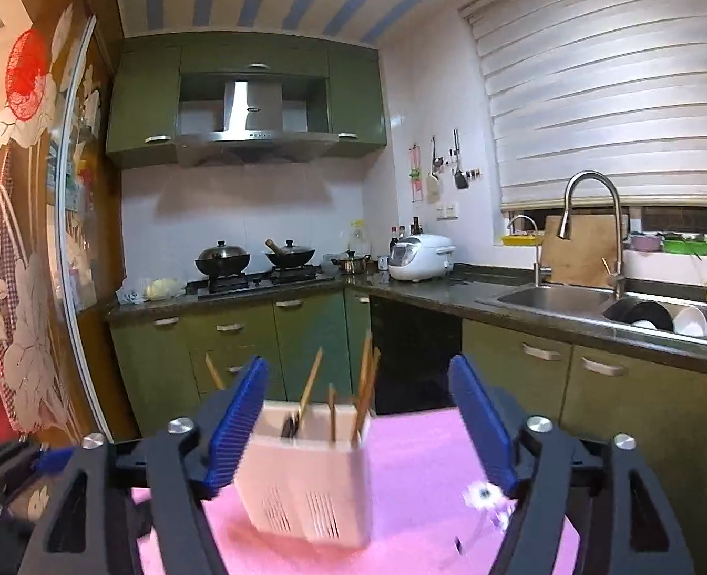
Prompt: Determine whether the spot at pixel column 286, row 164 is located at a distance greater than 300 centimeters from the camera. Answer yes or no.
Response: no

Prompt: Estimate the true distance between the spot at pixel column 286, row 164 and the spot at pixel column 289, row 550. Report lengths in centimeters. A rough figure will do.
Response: 223 centimeters

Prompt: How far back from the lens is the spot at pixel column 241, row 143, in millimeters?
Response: 1590 millimeters

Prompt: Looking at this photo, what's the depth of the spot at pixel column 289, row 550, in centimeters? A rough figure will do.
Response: 26 centimeters

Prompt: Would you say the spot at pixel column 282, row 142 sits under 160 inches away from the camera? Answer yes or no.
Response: yes

